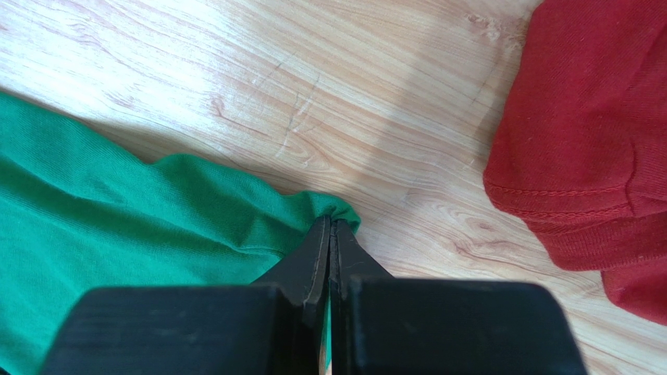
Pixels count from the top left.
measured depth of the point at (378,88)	12.7 centimetres
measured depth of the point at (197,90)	13.0 centimetres
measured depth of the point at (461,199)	14.6 centimetres
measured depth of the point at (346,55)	12.3 centimetres
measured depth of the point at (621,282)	12.5 centimetres
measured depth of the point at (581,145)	10.0 centimetres
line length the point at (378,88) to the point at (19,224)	17.0 centimetres
